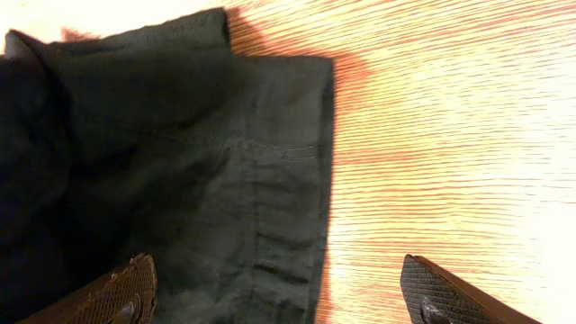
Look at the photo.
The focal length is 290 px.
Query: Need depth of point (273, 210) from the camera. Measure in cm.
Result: 20.5 centimeters
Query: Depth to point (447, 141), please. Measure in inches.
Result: 6.1 inches
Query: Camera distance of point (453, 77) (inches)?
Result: 5.7 inches
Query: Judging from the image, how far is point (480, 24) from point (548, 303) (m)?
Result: 0.154 meters
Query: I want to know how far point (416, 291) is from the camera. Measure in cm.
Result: 8.6 centimeters
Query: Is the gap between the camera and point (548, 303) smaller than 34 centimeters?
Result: yes
